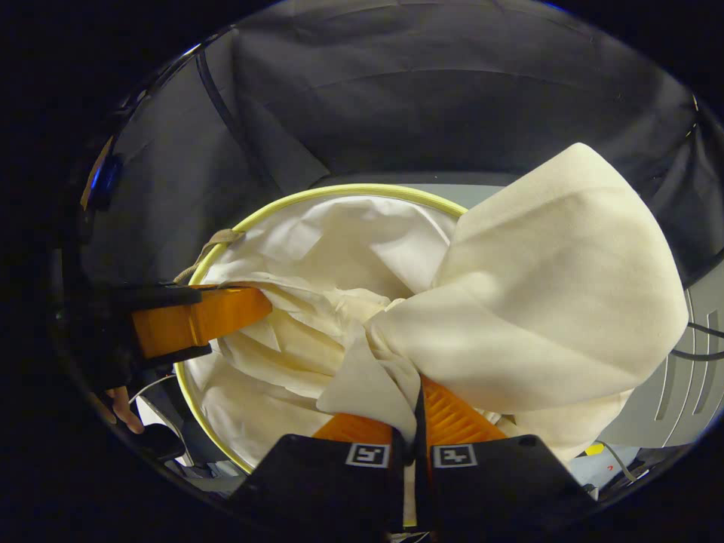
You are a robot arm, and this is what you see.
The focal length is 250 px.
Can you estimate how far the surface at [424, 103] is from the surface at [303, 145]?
46.5 centimetres.
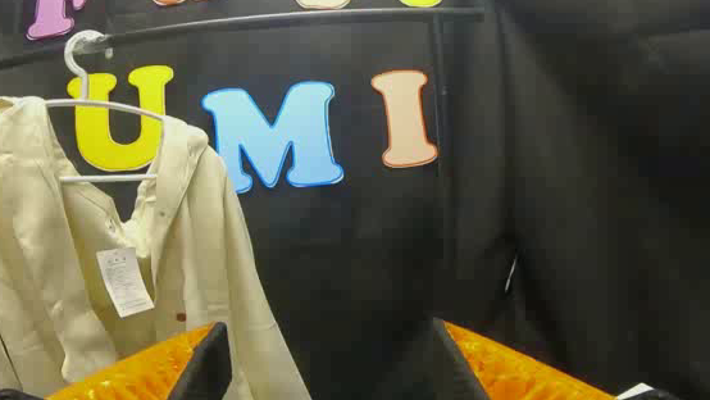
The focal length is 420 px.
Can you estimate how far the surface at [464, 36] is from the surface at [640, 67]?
56.3 centimetres.
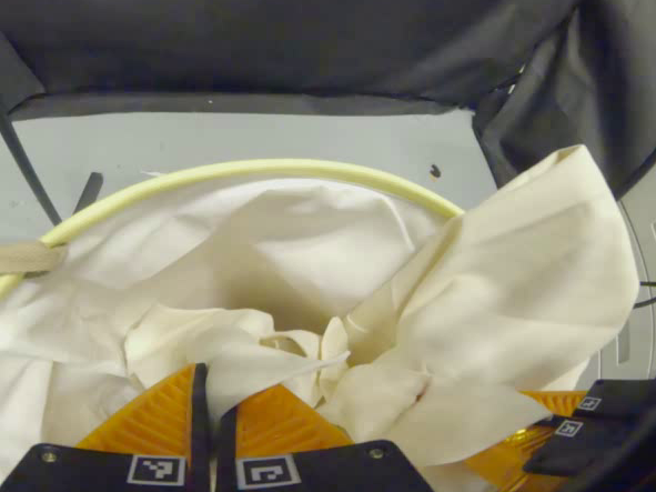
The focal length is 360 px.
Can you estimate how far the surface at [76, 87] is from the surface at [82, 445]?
97.7 centimetres.
